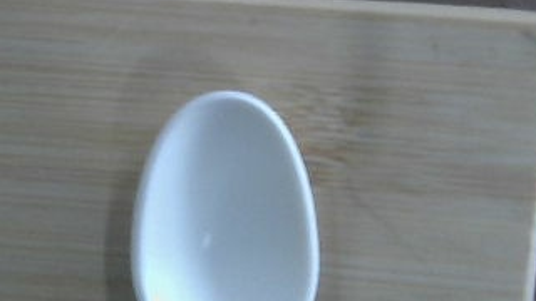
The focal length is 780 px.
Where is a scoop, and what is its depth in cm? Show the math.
Location: (225, 251)
Endpoints: (138, 296), (314, 296)
Size in pixels = 314 - 138 = 176 px
Physical size ~ 3.1 cm
Depth = focal length * physical size / size in pixels = 780 * 3.1 / 176 = 13.7 cm
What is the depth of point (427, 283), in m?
0.145
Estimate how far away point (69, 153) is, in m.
0.145
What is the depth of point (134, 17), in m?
0.143
